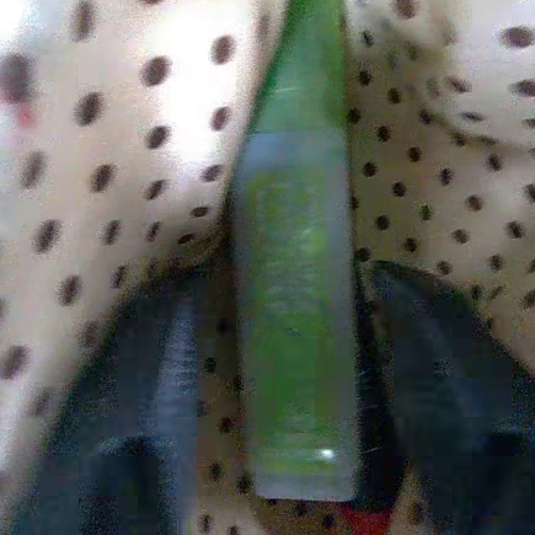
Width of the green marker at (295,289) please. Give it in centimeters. About 2.2 centimeters, judging by the image.
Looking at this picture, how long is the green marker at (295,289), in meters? 0.089 meters end to end.
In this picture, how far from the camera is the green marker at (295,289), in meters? 0.092 meters.
